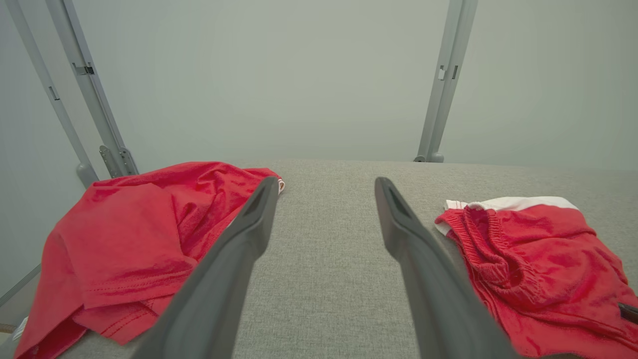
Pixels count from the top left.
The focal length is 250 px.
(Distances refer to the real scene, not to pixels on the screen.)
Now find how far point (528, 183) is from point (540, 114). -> 45.4 cm
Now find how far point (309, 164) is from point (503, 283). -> 31.4 cm
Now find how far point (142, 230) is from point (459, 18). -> 75.0 cm
